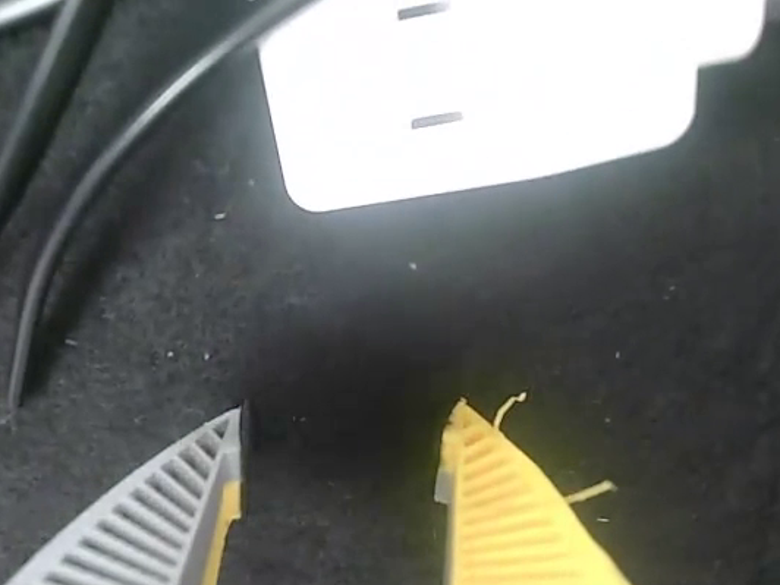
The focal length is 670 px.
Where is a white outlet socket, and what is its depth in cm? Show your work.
Pixel: (496, 90)
Endpoints: (270, 112), (758, 36)
Apparent span = √((758 − 270)² + (112 − 36)²) = 494 px
Actual span ≈ 5.7 cm
Depth = focal length × actual span ÷ apparent span = 670 × 5.7 ÷ 494 = 7.7 cm
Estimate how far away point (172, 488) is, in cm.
10.1
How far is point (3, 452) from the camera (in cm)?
12.4
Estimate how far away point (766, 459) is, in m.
0.129
